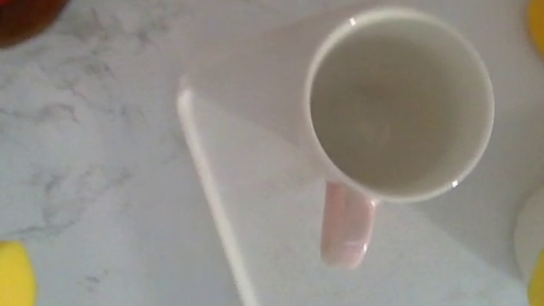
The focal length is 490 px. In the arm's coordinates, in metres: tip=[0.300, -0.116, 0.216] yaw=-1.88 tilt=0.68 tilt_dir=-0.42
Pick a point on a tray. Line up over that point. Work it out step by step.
Tray: pixel (242, 232)
Spot straight below the gripper: (253, 221)
Gap right in the image: about -0.006 m
Gap up in the image: about -0.006 m
Image right, in the arm's axes = (cos(yaw), sin(yaw)) = (cos(-1.88), sin(-1.88)) = (-0.304, -0.953)
Image up, in the arm's axes = (-sin(yaw), cos(yaw)) = (0.953, -0.304)
Move = gap right * image right + gap up * image up = -0.006 * (-0.304, -0.953) + (-0.006) * (0.953, -0.304) = (-0.004, 0.008) m
New position = tip + move = (0.300, -0.116) + (-0.004, 0.008) = (0.296, -0.108) m
Length of the move = sqrt((-0.004)^2 + 0.008^2) = 0.009 m
Lined up already (within 0.02 m)? 0.009 < 0.02, so yes
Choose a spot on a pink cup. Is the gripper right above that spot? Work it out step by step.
Pink cup: pixel (402, 103)
Spot straight below the gripper: (253, 221)
Gap right in the image: about 0.081 m
Gap up in the image: about 0.068 m
Image right, in the arm's axes = (cos(yaw), sin(yaw)) = (cos(-1.88), sin(-1.88)) = (-0.304, -0.953)
Image up, in the arm's axes = (-sin(yaw), cos(yaw)) = (0.953, -0.304)
Move = gap right * image right + gap up * image up = 0.081 * (-0.304, -0.953) + 0.068 * (0.953, -0.304) = (0.040, -0.098) m
New position = tip + move = (0.300, -0.116) + (0.040, -0.098) = (0.340, -0.214) m
Length of the move = sqrt(0.040^2 + (-0.098)^2) = 0.106 m
Lined up (within 0.02 m)? 0.106 >= 0.02, so no
